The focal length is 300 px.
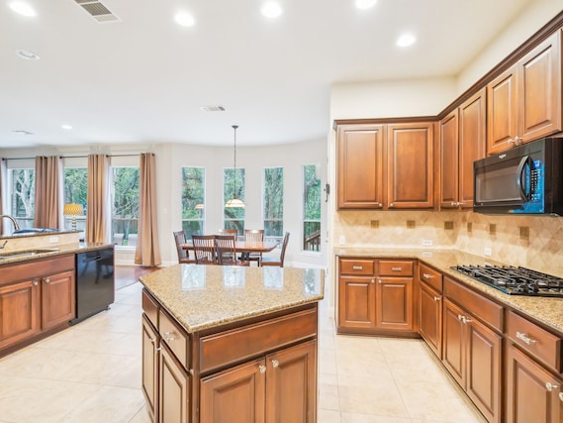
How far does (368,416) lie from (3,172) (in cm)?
994

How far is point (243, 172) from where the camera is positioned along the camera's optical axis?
7.62 meters

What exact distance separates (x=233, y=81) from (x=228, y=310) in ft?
10.3

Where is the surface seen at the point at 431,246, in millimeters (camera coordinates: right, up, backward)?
(1814, -417, -3632)

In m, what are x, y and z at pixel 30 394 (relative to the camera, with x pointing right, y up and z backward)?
(-1.90, -1.38, -2.23)

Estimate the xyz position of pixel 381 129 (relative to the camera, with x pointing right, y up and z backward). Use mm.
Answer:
(1129, 930, -3395)

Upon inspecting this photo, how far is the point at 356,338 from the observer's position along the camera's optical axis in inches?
128

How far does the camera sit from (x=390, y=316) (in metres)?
3.16

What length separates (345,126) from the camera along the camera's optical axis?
346 centimetres

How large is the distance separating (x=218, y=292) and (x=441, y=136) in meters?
2.92

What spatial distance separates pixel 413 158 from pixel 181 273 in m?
2.71

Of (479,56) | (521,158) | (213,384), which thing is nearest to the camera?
(213,384)

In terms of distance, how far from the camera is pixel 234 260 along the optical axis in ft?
16.0

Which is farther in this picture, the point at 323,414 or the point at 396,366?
the point at 396,366

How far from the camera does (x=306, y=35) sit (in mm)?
2690

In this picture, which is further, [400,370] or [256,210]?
[256,210]

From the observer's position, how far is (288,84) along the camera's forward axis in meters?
3.76

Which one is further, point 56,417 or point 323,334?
point 323,334

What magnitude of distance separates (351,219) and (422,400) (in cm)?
202

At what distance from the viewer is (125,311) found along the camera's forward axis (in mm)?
4057

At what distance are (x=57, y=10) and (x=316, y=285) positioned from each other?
2899mm

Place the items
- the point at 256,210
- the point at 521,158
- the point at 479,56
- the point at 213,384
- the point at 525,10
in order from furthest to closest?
1. the point at 256,210
2. the point at 479,56
3. the point at 525,10
4. the point at 521,158
5. the point at 213,384

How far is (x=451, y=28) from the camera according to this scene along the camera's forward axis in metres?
2.62
